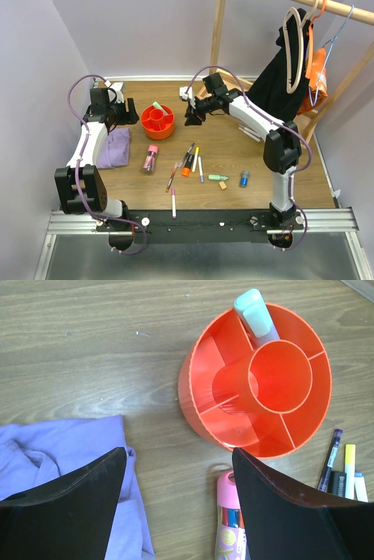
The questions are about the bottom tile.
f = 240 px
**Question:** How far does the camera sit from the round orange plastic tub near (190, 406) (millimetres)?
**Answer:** Around 219 mm

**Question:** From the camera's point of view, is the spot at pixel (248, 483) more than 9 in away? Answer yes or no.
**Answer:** No

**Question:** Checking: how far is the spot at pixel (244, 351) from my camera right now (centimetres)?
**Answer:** Around 23 cm

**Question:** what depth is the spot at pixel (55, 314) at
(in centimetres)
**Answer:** Around 27 cm

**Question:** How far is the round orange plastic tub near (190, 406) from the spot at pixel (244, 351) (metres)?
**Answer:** Around 0.08 m

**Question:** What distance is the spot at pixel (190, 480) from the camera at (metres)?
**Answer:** Around 0.31 m

